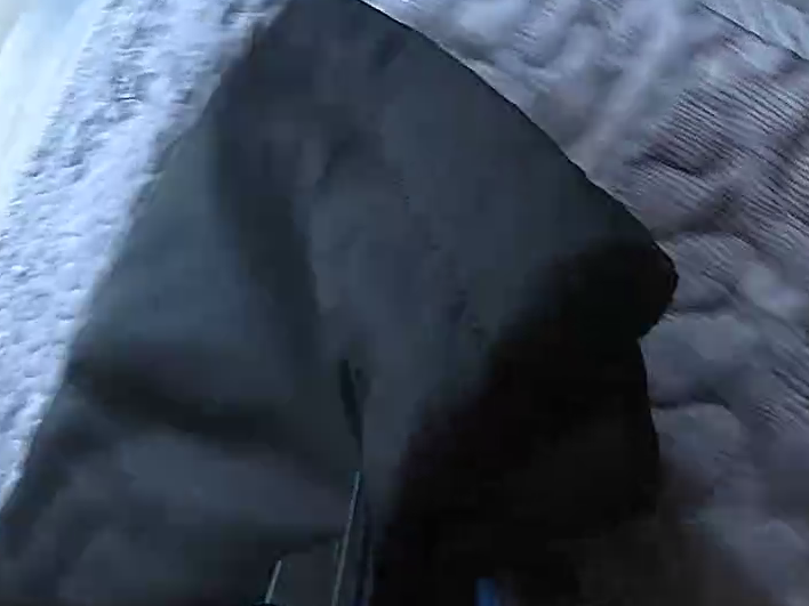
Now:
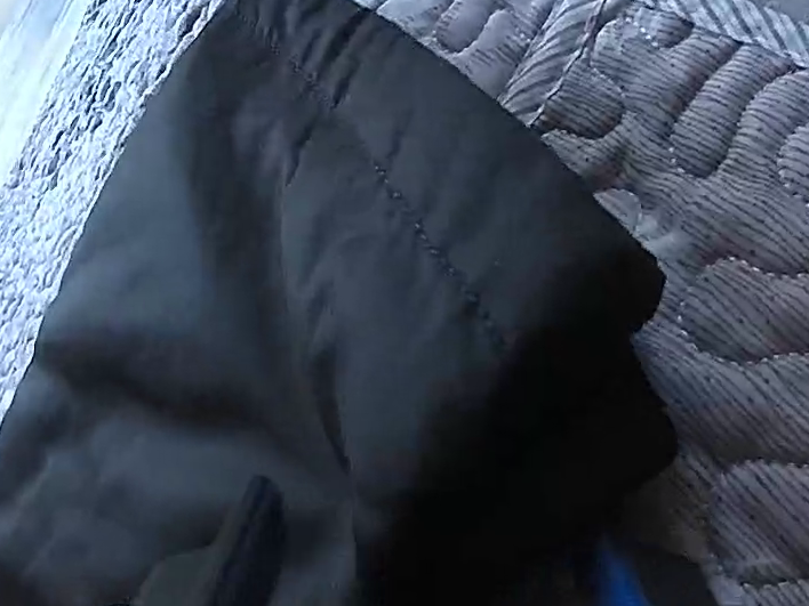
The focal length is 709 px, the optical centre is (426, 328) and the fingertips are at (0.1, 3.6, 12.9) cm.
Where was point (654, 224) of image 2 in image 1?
[772, 279]
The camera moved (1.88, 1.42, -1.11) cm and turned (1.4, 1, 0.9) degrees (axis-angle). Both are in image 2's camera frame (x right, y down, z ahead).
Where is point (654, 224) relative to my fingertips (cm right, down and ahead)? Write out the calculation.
In image 1: (772, 279)
Lens distortion: too large to triangulate
Estimated depth ≈ 14.2 cm
Right of the camera ≈ 4.8 cm
Down from the camera ≈ -2.2 cm
From the fingertips = (right, down, depth) − fingertips = (4.8, -2.2, 14.2) − (0.1, 3.6, 12.9) = (4.7, -5.8, 1.3) cm
Would closing now pinch that exact spot? no
